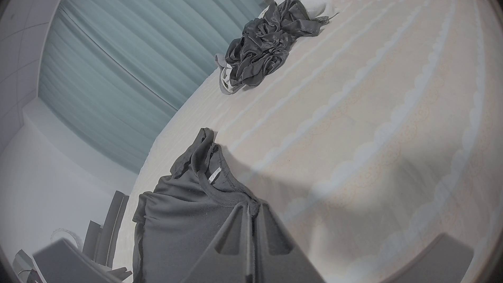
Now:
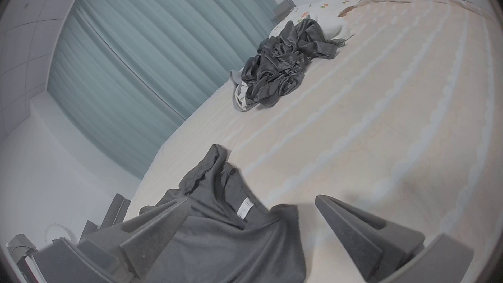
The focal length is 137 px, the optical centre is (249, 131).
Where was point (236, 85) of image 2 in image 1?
[222, 68]
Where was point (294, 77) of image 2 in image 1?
[278, 55]
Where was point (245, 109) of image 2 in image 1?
[232, 91]
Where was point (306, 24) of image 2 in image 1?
[289, 4]
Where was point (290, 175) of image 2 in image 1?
[271, 147]
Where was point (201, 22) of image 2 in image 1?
[188, 11]
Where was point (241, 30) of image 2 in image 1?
[229, 16]
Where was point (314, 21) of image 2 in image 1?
[297, 0]
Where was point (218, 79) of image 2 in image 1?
[209, 67]
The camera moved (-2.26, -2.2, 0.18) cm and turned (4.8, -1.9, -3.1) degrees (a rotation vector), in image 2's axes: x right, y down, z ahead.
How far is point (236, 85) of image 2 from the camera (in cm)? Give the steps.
Match in image 1: (222, 68)
Lens distortion: small
With the camera's turn undone = (222, 68) rotated by (-4.8, 1.9, 3.1) degrees = (231, 81)
Shift in x = 231 − 236 = -5 px, too small to triangulate
Depth by eye ≈ 43.7 cm
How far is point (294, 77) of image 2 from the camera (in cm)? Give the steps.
Match in image 1: (278, 55)
Lens distortion: too large to triangulate
Depth by eye ≈ 33.7 cm
